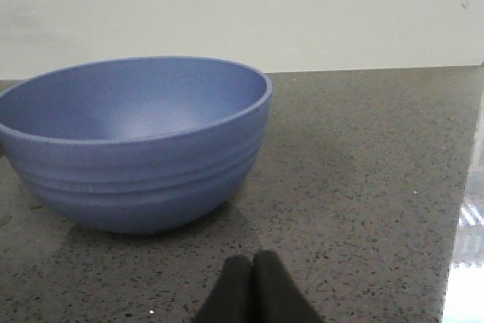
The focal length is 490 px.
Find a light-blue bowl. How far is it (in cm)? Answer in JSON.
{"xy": [137, 144], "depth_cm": 20.5}
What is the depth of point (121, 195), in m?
0.221
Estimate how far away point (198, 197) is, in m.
0.234
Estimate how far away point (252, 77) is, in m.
0.299
